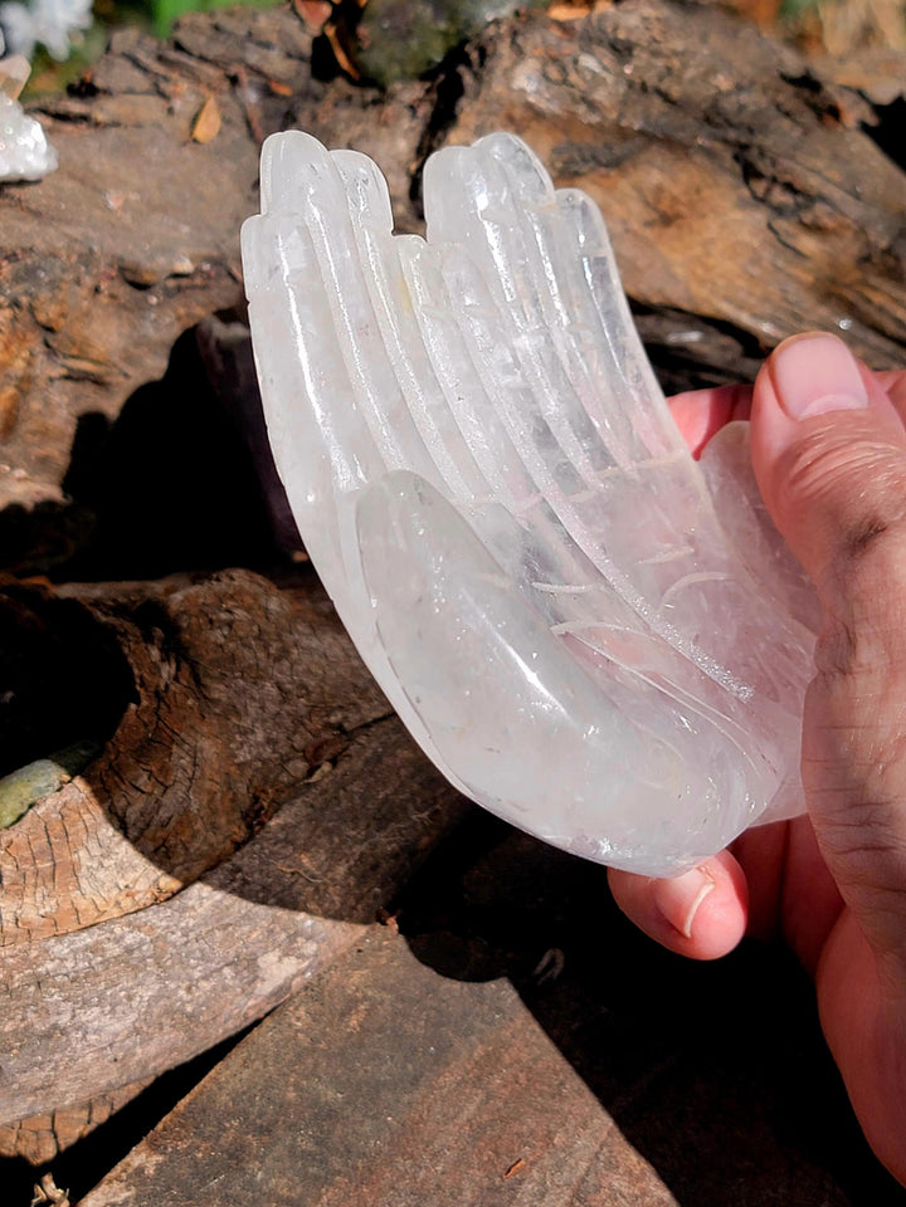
Operator: Report the depth value at the translucent quartz crystal at 525,508. [cm] No need to be exact. Number only.
Robot: 21
Operator: How long is the translucent quartz crystal at 525,508? [cm] No need to be exact. Number only.
Robot: 11
